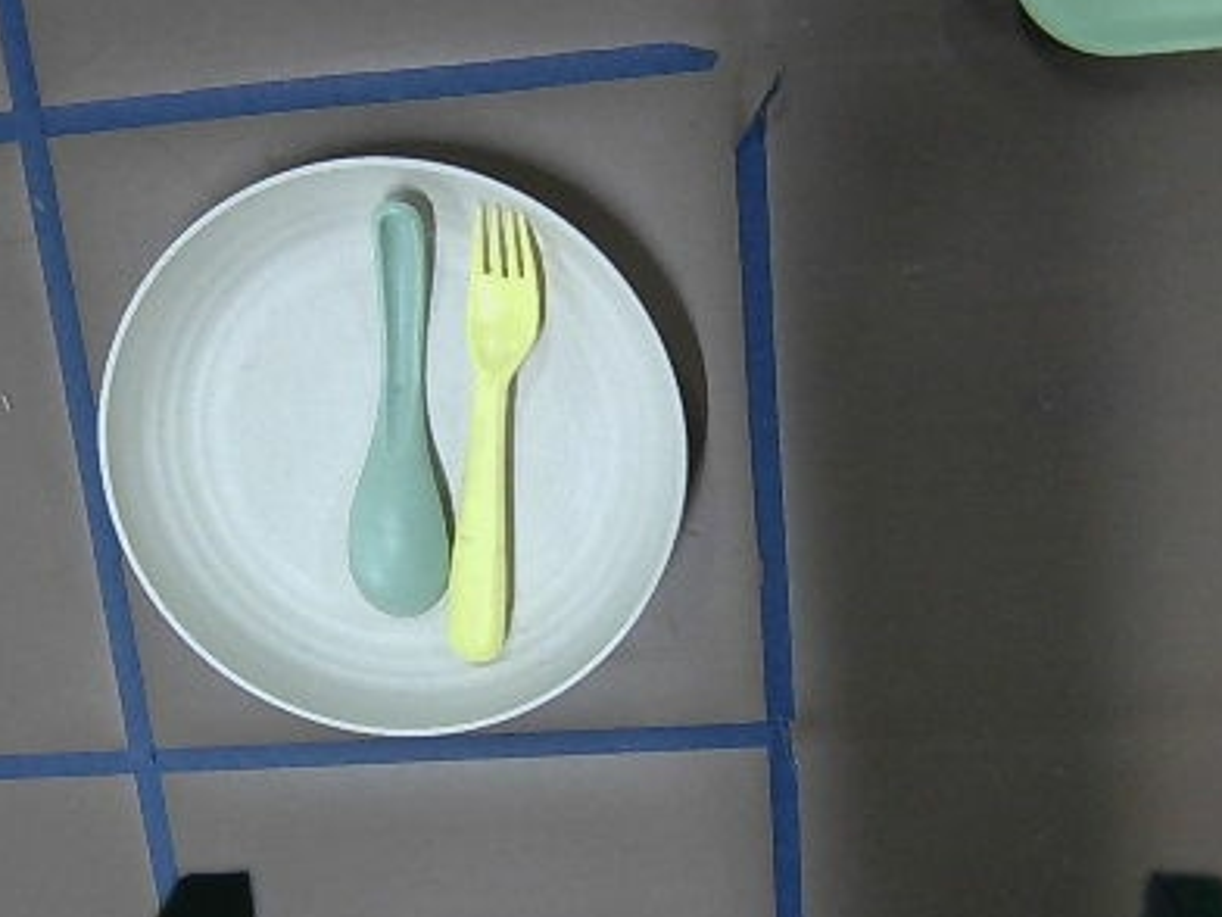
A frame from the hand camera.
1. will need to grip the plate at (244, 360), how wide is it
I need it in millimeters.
Looks like 200 millimeters.
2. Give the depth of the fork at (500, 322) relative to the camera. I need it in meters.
About 0.479 meters from the camera.
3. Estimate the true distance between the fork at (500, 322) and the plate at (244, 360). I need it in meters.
Roughly 0.095 meters.
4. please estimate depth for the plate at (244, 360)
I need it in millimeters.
I'd estimate 507 millimeters.
